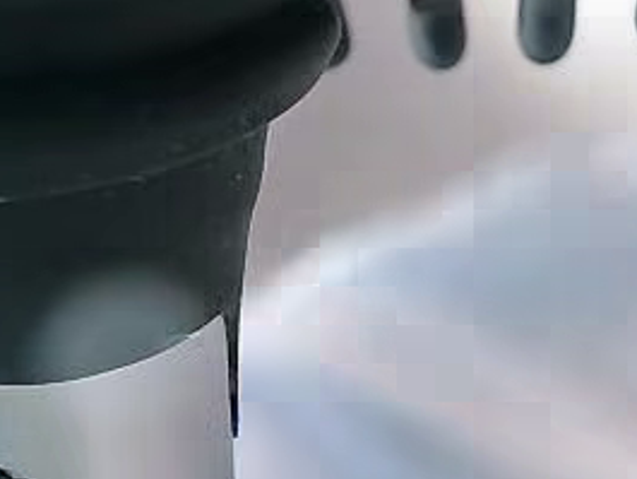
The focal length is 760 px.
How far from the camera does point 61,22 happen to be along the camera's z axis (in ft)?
0.163

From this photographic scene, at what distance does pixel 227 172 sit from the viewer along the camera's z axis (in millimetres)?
66

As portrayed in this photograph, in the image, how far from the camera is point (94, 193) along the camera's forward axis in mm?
56

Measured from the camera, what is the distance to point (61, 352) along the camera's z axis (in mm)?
64

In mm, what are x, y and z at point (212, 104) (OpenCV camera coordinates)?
(-7, -10, 59)

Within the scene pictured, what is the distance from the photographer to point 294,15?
66 mm

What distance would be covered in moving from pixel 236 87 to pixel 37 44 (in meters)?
0.015

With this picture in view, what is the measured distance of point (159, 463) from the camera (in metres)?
0.074

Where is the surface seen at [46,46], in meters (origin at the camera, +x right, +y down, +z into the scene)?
(-0.016, -0.012, 0.050)

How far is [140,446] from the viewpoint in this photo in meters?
0.072

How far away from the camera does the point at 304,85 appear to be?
0.070 metres

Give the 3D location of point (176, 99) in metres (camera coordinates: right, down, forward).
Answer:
(-0.010, -0.010, 0.056)

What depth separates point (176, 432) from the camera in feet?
0.241
